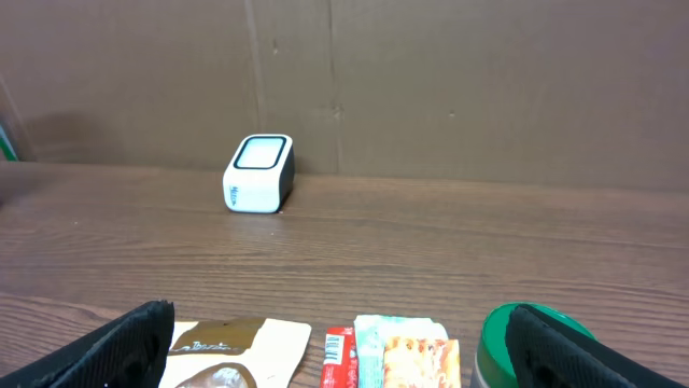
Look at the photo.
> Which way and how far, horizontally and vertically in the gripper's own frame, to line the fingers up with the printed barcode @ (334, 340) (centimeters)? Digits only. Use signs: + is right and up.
-0.7, -17.2
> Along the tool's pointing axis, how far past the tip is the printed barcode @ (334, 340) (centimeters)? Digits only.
15.2
